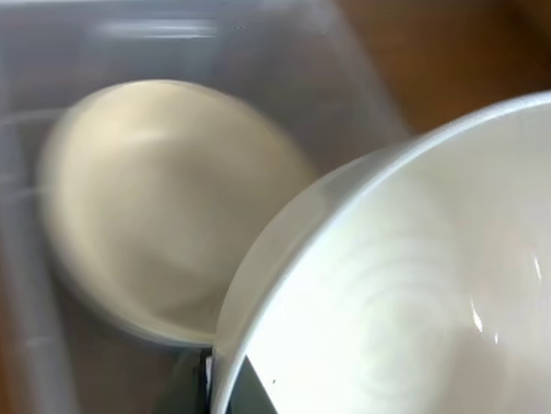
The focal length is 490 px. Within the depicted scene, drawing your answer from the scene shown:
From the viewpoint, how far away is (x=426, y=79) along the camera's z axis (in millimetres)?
667

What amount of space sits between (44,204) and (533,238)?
245 millimetres

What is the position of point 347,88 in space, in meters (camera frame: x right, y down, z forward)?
(0.054, -0.092, 0.385)

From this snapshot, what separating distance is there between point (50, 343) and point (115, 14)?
236 millimetres

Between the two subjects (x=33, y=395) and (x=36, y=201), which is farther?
(x=36, y=201)

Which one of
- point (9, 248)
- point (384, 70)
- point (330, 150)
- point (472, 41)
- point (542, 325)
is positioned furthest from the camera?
point (472, 41)

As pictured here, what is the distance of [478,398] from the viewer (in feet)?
0.492

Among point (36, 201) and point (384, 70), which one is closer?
point (36, 201)

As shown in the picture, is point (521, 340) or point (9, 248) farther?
point (9, 248)

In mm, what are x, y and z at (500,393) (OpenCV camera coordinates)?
(66, 55, 151)

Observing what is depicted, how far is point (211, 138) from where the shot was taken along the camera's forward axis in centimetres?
39.5

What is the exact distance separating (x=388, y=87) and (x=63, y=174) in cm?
44.4

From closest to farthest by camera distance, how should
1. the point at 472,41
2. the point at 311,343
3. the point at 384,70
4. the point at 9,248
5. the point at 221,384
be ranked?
1. the point at 221,384
2. the point at 311,343
3. the point at 9,248
4. the point at 384,70
5. the point at 472,41

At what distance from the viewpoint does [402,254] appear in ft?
0.438

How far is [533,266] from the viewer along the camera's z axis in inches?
5.71

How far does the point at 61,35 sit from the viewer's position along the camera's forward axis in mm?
328

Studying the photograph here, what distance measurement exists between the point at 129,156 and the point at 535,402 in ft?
0.992

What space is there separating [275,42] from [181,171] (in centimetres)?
14.5

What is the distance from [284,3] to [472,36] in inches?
19.42

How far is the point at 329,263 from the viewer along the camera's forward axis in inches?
4.82

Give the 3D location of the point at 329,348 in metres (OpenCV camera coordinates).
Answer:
(0.014, 0.037, 0.130)

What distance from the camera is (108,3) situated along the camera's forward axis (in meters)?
0.327

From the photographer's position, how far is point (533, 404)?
0.151 m
